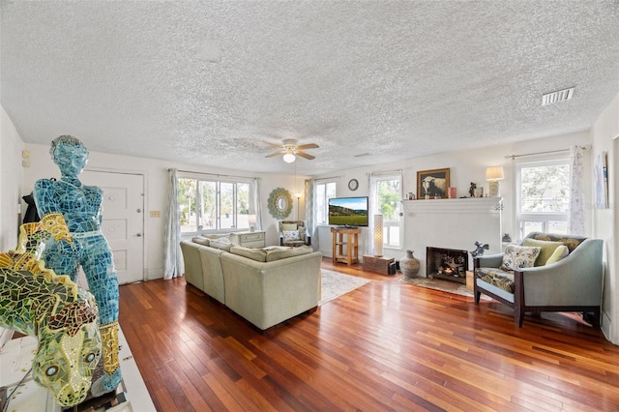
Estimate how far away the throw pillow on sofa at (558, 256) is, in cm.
272.7
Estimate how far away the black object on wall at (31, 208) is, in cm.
304.5
